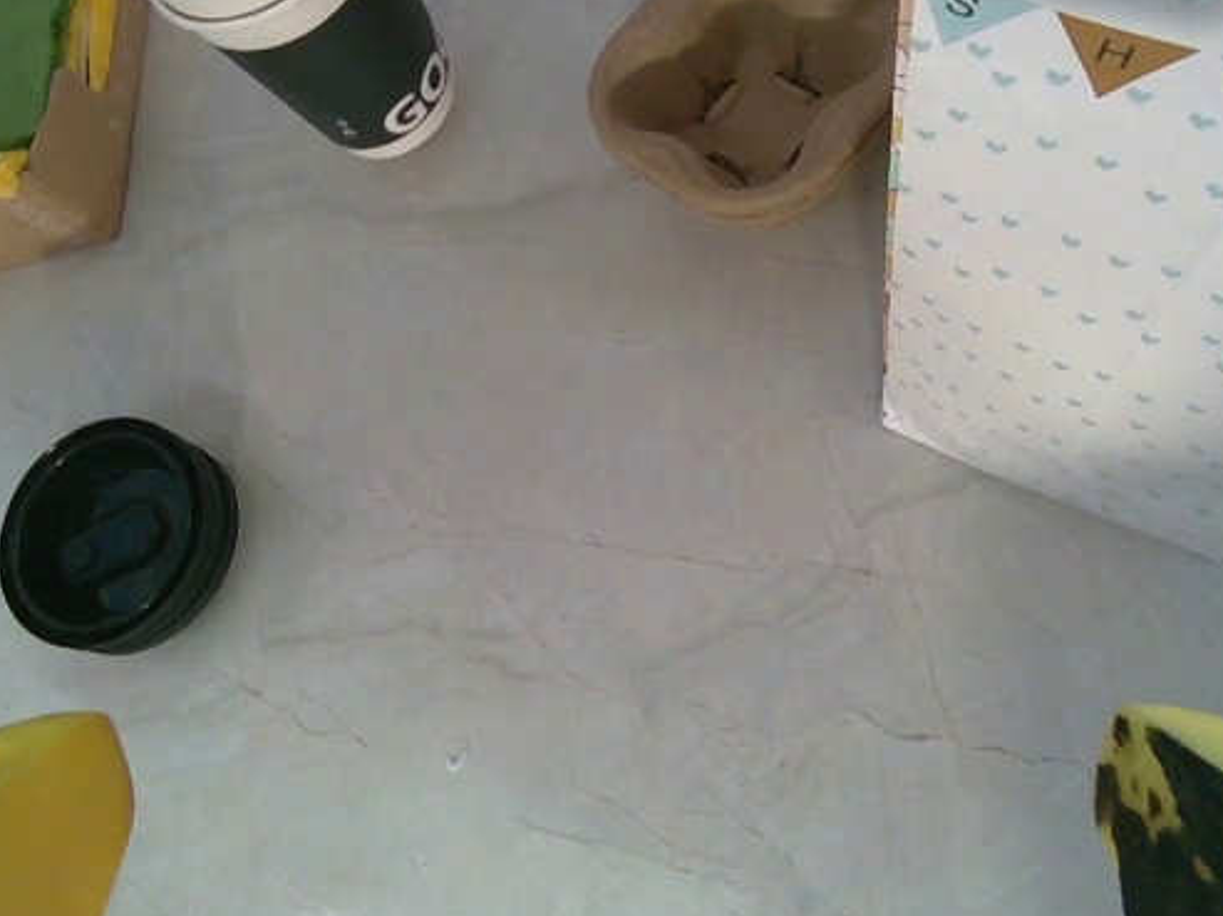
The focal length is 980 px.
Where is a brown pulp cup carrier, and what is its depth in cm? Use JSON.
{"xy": [740, 90], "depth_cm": 38.8}
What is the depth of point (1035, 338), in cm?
21.5
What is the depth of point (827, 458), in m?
0.345
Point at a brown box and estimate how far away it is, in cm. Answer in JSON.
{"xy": [68, 204], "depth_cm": 45.2}
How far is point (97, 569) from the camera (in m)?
0.390
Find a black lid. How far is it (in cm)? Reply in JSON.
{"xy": [117, 539], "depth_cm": 39.6}
